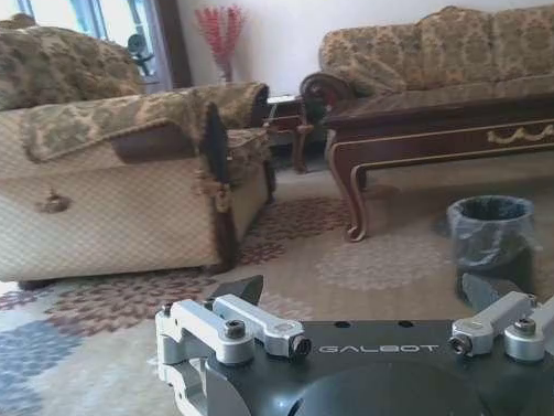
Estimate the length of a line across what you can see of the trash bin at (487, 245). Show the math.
Real size ~ 20.5 cm
Edge pixels: (454, 247), (536, 243)
Size in pixels = sqrt((536 - 454)**2 + (247 - 243)**2) = 82 px
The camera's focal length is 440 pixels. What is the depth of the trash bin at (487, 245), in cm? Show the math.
Depth = focal length * real size / size in pixels = 440 * 20.5 / 82 = 110.0 cm
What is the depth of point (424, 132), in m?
1.633
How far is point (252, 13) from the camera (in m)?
3.506
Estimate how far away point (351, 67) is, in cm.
282.2
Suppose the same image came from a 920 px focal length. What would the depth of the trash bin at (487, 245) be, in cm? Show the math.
Depth = focal length * real size / size in pixels = 920 * 20.5 / 82 = 230.0 cm
